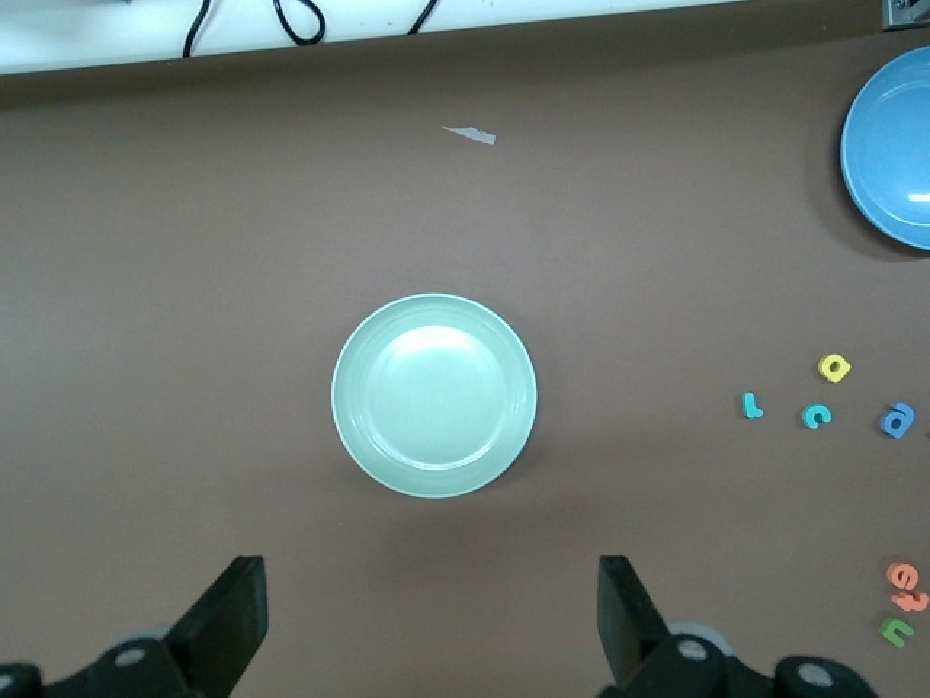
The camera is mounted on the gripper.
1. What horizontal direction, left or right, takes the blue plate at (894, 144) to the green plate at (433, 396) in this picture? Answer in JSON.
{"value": "left"}
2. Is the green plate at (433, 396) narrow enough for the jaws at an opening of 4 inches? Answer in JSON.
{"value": false}
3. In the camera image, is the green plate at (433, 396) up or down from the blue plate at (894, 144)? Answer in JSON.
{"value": "down"}
